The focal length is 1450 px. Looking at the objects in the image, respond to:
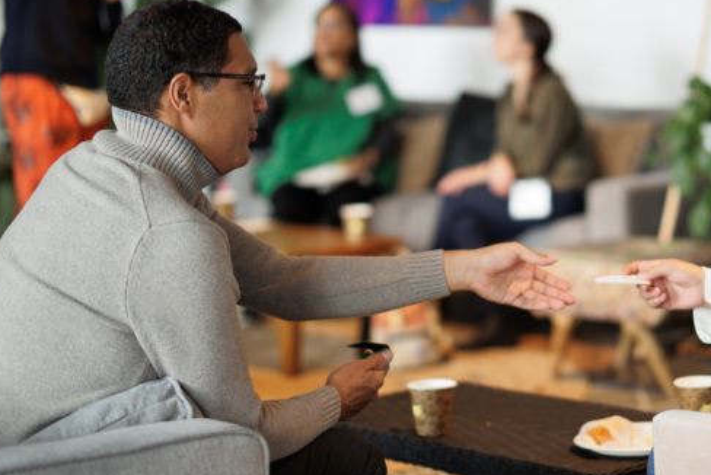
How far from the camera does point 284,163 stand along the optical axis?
6.33m

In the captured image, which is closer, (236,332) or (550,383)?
(236,332)

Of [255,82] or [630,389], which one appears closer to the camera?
[255,82]

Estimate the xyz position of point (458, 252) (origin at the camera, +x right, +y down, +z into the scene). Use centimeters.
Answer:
(18, 3, 262)

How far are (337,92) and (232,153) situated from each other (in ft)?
13.6

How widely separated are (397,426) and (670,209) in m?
2.66

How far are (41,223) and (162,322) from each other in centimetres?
25

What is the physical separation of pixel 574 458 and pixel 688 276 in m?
0.37

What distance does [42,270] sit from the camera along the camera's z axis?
2.07 meters

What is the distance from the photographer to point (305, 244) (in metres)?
5.27

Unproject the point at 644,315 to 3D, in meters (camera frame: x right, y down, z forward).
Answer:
(0.90, 0.24, 4.48)

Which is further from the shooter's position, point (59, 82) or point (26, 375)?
point (59, 82)

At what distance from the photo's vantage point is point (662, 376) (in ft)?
15.1

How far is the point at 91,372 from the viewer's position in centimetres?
203

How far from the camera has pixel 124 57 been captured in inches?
85.9

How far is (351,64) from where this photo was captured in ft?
20.9

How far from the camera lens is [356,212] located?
17.5ft

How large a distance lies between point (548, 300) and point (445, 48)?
4365 mm

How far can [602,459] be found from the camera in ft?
8.18

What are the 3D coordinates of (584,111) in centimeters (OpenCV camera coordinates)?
(97, -54, 612)

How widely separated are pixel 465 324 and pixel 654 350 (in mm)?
1419
